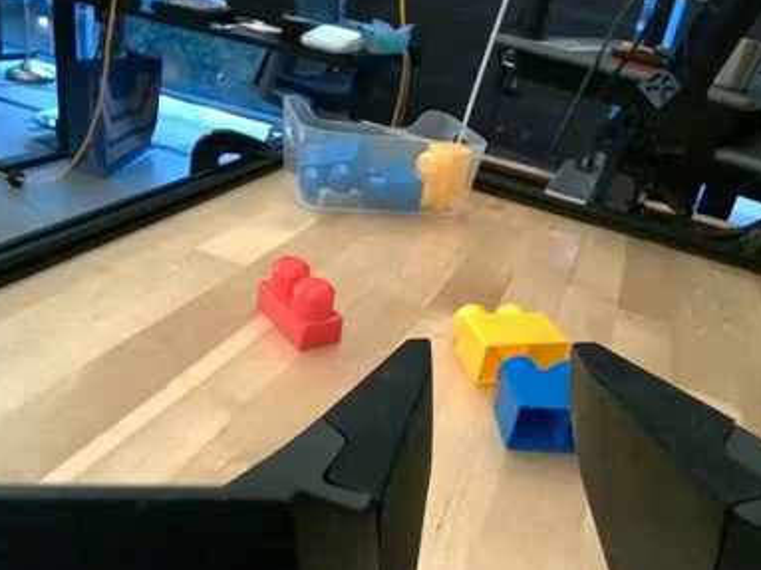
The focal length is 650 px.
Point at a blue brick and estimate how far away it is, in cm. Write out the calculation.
Position in the image: (533, 392)
Opposite edges: (533, 362), (533, 449)
Size in the image = 449 - 362 = 87 px
True size ≈ 5.1 cm
Distance from the camera = focal length × true size / size in the image = 650 × 5.1 / 87 = 38.1 cm
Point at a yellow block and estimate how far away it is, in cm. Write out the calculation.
Position in the image: (515, 332)
Opposite edges: (456, 352), (550, 322)
Size in the image = √((550 - 456)² + (352 - 322)²) = 99 px
True size ≈ 6.7 cm
Distance from the camera = focal length × true size / size in the image = 650 × 6.7 / 99 = 44.0 cm
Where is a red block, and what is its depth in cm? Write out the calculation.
Position in the image: (295, 294)
Opposite edges: (270, 273), (337, 340)
Size in the image = √((337 - 270)² + (340 - 273)²) = 95 px
True size ≈ 6.6 cm
Distance from the camera = focal length × true size / size in the image = 650 × 6.6 / 95 = 45.2 cm
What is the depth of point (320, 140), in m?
0.61
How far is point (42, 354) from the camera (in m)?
0.36
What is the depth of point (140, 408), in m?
0.34
